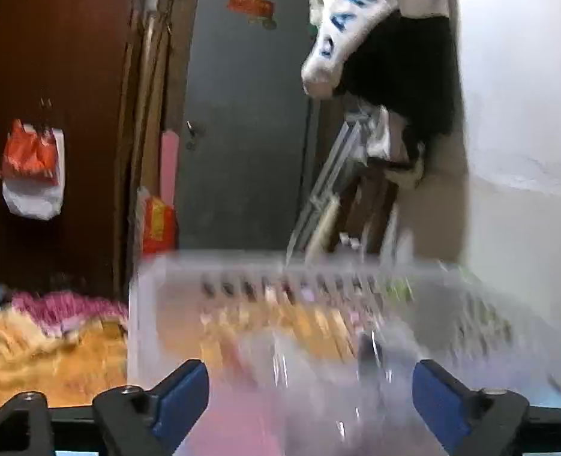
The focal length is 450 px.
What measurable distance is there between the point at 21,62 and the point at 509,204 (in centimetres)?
217.8

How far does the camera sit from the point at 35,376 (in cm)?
79.2

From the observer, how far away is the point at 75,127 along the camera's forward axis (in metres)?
1.992

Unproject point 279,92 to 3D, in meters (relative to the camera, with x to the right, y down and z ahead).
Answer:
(-0.010, -0.790, 2.523)

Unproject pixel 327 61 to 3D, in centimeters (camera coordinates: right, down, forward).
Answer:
(11.4, -42.7, 108.6)

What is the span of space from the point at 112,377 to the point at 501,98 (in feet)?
3.762

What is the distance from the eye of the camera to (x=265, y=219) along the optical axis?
264.1 centimetres

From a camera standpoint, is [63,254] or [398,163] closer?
[398,163]

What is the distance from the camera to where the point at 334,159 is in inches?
73.51

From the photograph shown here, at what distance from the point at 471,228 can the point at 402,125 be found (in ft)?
1.172

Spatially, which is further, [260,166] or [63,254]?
[260,166]

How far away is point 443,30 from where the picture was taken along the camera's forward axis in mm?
1219

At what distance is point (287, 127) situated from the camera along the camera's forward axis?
2582 mm

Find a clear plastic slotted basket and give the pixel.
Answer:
(310, 321)

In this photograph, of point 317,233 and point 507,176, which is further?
point 317,233

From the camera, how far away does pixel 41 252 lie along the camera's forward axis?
203.2 cm

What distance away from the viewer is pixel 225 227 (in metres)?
2.575

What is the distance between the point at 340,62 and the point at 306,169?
159.1cm

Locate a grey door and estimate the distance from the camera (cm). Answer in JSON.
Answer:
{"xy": [244, 111], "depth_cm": 249.2}
